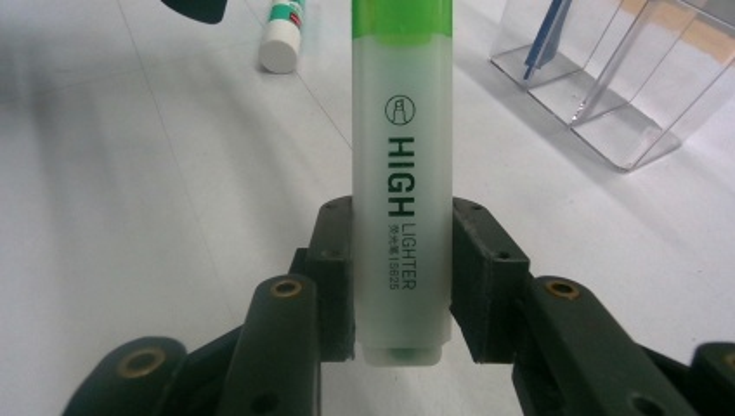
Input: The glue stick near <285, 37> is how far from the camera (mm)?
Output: 244 millimetres
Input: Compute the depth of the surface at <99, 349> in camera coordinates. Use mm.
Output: 151 millimetres
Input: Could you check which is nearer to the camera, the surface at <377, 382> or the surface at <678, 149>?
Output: the surface at <377, 382>
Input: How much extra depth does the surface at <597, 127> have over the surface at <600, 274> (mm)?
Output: 40 millimetres
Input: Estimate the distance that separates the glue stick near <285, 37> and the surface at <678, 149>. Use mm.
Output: 257 millimetres
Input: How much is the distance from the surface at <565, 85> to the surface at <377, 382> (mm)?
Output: 201 millimetres
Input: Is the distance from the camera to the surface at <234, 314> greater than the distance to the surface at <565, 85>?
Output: no
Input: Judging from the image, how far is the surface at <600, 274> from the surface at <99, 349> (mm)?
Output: 223 millimetres
